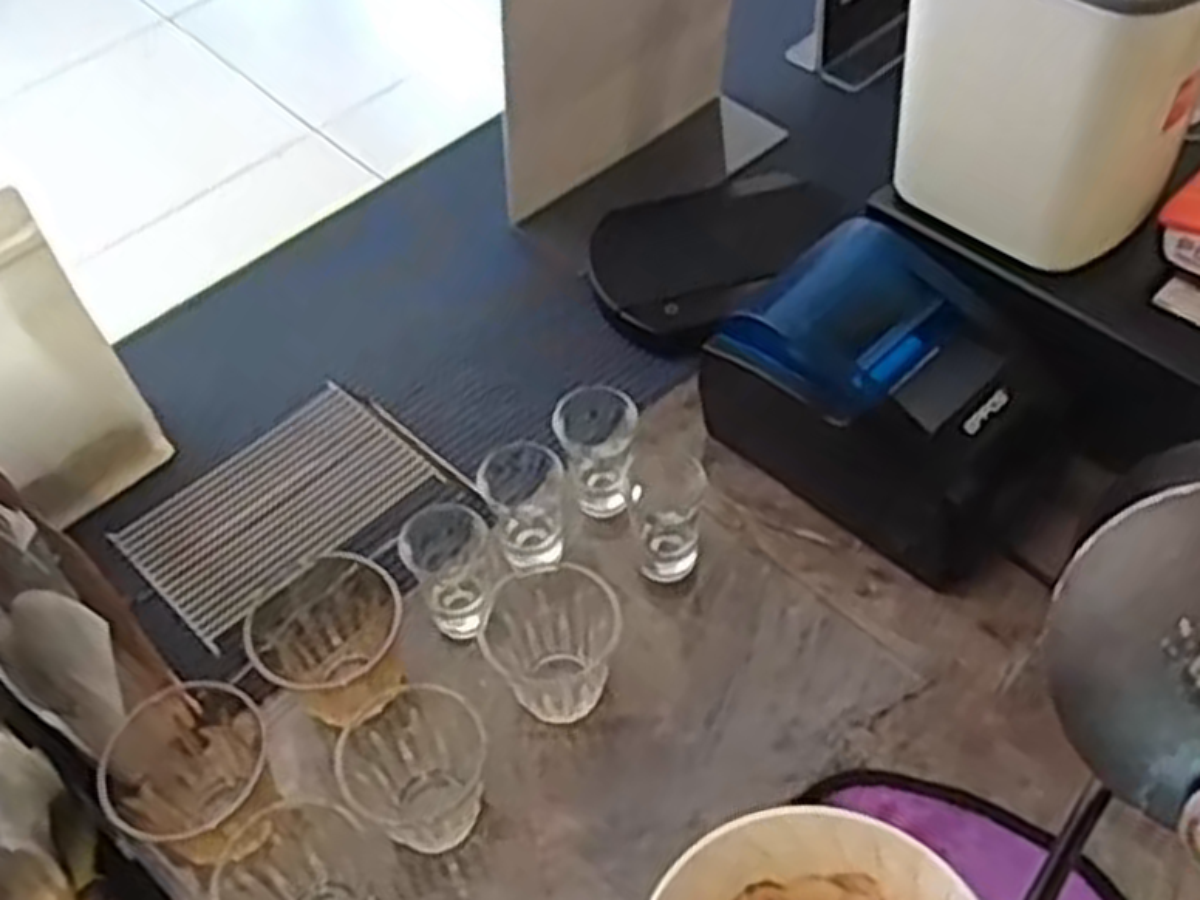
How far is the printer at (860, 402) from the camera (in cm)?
68.6
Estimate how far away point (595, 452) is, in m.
0.67
